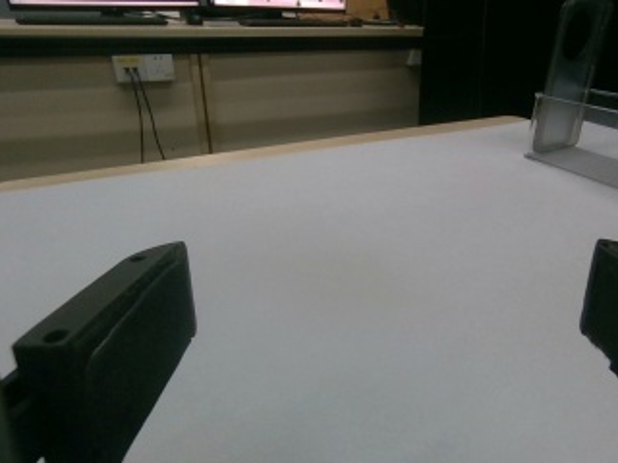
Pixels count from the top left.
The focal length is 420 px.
In this photo, of the surface at column 441, row 342 and the surface at column 574, row 195, the one closer to the camera is the surface at column 441, row 342.
Relative to the camera, the surface at column 512, row 338 sits at a depth of twenty-two centimetres.
Of the surface at column 603, row 232 and the surface at column 327, row 60, the one farther from the camera is the surface at column 327, row 60.
The estimated depth of the surface at column 566, row 326 from the camera is twenty-two centimetres.
As the crow flies, the surface at column 431, row 191 to the surface at column 441, row 342 is twenty-one centimetres.
The camera's distance to the surface at column 431, row 191 comes out to thirty-nine centimetres.
